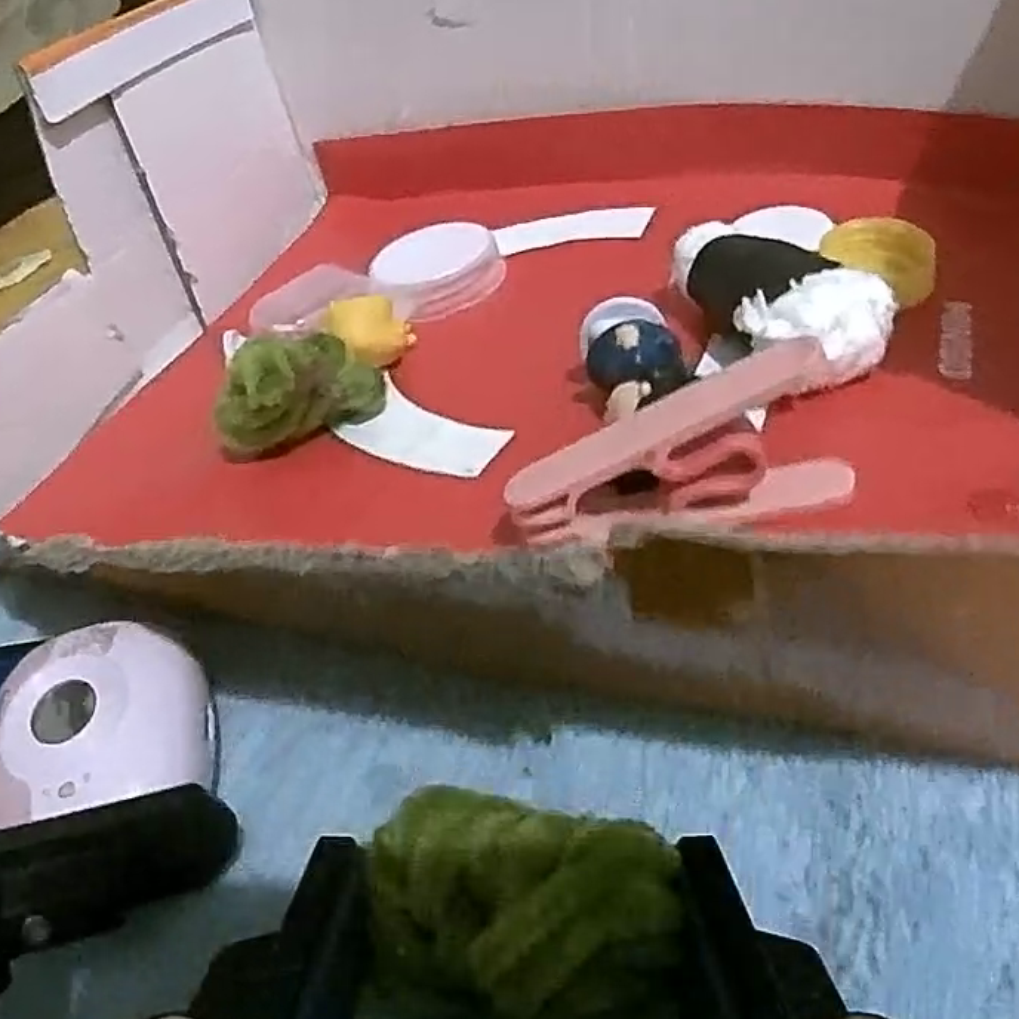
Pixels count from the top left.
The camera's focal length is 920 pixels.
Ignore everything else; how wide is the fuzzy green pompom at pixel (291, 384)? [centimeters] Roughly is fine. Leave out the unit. 4
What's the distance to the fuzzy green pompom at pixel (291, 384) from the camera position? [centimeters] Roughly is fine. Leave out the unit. 20
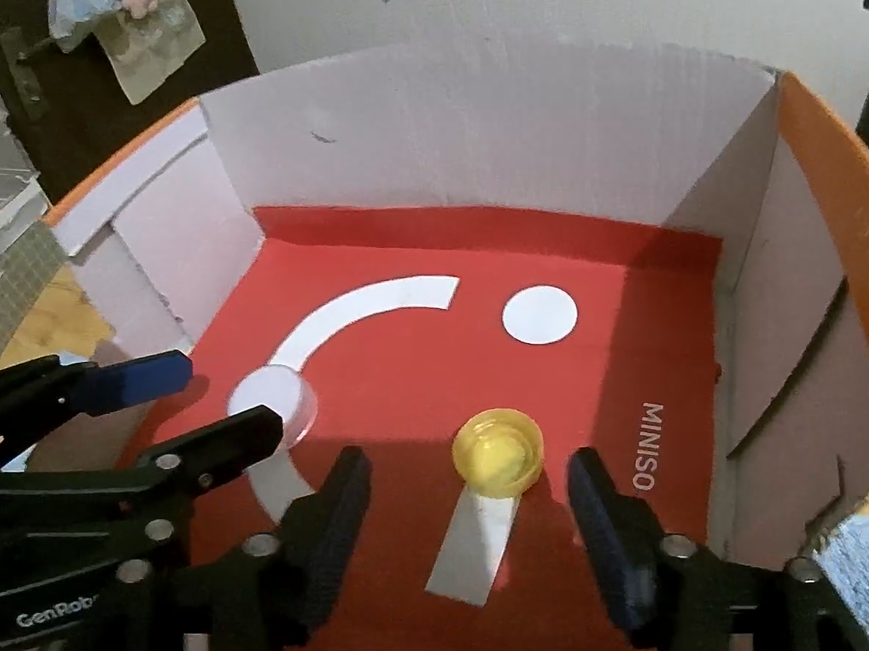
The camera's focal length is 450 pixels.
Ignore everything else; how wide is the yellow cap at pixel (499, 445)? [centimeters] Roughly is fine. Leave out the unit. 3
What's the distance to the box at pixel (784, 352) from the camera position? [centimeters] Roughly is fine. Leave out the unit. 11
